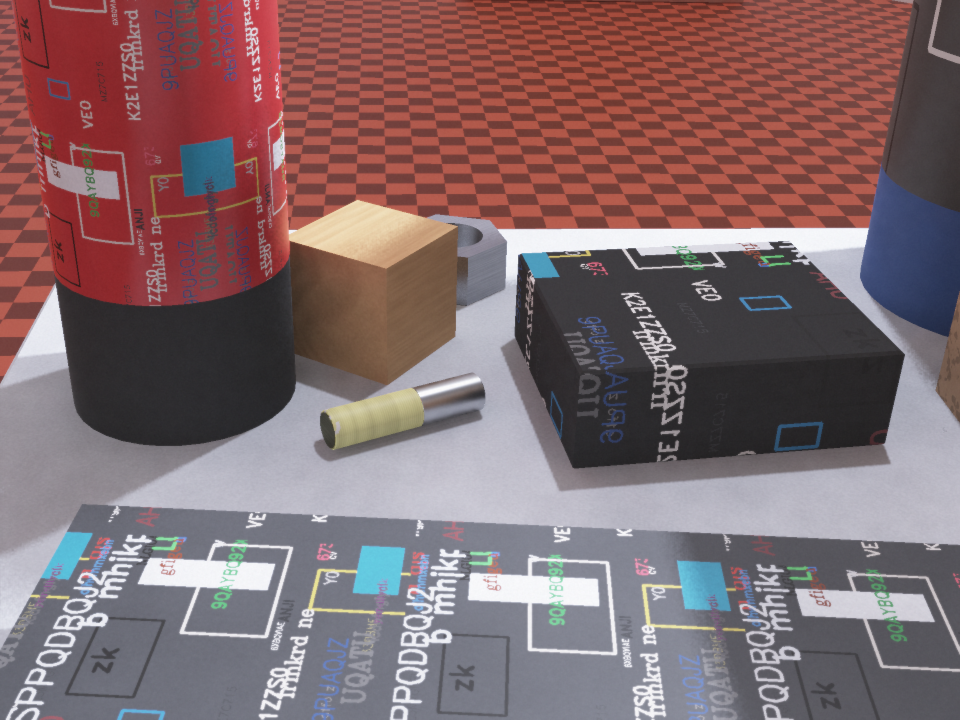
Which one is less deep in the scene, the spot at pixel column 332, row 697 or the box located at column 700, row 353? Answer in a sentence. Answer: Of the two, the spot at pixel column 332, row 697 and the box located at column 700, row 353, the one nearest the camera is the spot at pixel column 332, row 697.
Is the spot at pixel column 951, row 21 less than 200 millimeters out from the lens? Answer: no
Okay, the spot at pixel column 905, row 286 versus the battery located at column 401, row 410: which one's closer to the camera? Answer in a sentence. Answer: Between the spot at pixel column 905, row 286 and the battery located at column 401, row 410, the one that comes first in depth is the battery located at column 401, row 410.
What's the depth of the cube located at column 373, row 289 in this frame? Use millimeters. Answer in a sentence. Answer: The cube located at column 373, row 289 appears at a camera distance of 326 millimeters.
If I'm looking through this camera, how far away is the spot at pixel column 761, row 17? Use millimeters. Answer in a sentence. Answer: The depth of the spot at pixel column 761, row 17 is 3447 millimeters.
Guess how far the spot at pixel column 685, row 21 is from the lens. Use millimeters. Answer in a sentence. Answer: The scene depth at the spot at pixel column 685, row 21 is 3376 millimeters.
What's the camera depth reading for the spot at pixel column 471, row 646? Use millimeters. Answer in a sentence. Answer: From where the picture was taken, the spot at pixel column 471, row 646 is about 212 millimeters away.
